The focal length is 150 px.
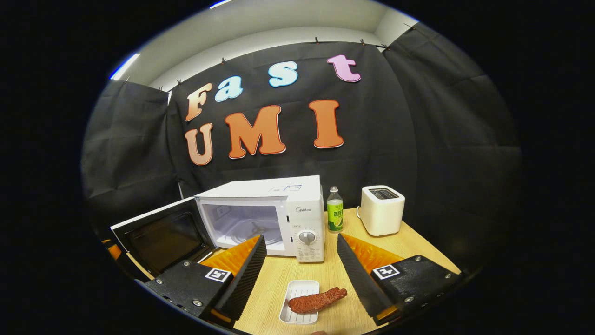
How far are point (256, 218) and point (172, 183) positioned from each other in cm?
88.7

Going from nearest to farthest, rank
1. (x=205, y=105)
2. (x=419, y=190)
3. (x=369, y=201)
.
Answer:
(x=369, y=201)
(x=419, y=190)
(x=205, y=105)

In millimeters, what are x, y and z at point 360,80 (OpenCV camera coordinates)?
(379, -626, 689)

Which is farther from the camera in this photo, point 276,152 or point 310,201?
point 276,152

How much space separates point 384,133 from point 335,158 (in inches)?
13.25

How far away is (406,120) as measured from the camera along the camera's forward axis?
26.49 inches

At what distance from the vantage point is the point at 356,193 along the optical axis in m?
0.787

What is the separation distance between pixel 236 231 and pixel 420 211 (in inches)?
39.77

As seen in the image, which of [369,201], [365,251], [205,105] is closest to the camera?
[365,251]

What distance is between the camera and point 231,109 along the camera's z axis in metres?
0.808

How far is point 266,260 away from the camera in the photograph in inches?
15.41

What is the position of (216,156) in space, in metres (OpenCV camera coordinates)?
(-0.543, -0.112, 0.869)

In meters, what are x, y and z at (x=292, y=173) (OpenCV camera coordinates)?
(-0.035, 0.015, 0.822)

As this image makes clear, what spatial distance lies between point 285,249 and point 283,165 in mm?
528

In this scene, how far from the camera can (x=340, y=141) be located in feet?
2.503

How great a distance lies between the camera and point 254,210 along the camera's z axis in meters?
0.652

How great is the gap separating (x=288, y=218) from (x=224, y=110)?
876mm

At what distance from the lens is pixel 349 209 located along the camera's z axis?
73.7 centimetres

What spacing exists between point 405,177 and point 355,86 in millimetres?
685

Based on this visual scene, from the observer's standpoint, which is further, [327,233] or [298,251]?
[327,233]

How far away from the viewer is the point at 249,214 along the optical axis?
2.154 feet

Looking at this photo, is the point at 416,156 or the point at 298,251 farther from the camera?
the point at 416,156

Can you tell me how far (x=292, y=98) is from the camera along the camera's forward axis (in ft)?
2.490
